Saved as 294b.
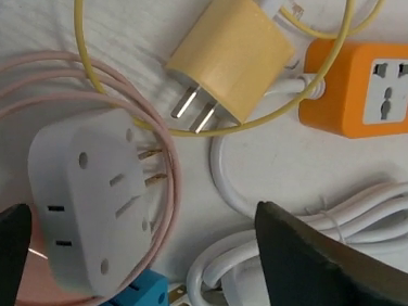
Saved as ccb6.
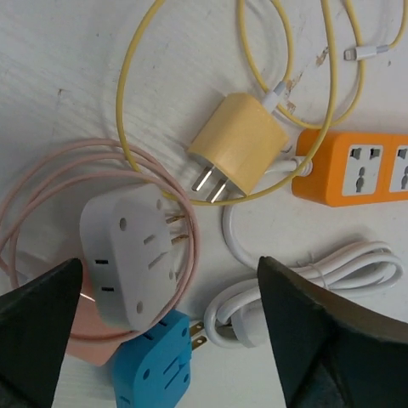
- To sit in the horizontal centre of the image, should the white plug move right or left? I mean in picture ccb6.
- right
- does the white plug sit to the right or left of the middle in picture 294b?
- left
